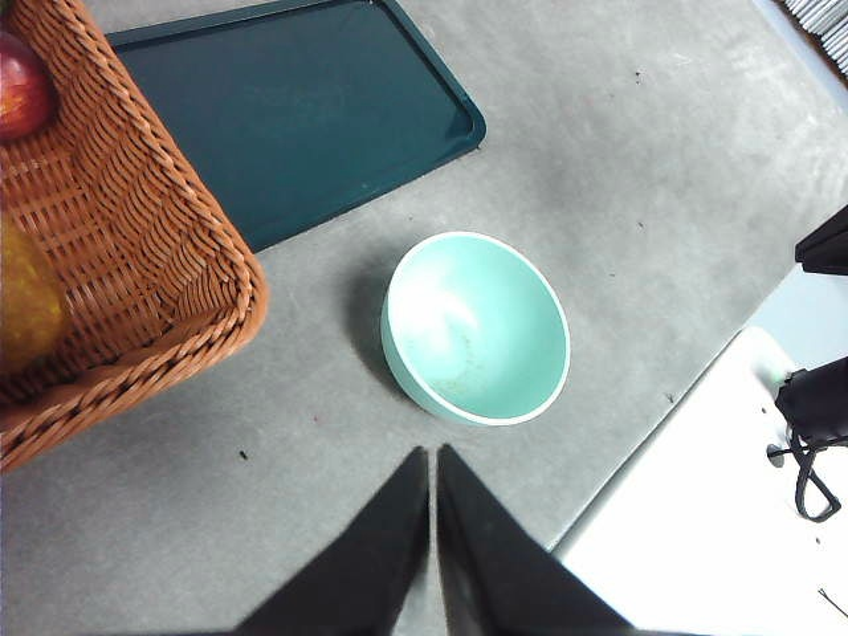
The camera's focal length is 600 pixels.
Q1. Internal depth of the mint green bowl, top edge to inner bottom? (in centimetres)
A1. 5

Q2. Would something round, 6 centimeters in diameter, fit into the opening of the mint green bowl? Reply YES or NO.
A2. YES.

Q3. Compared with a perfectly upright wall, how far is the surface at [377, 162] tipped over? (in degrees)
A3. 89

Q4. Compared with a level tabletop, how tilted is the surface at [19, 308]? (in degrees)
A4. 37

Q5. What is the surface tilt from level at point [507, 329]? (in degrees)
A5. 52

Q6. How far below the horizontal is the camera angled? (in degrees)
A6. 56

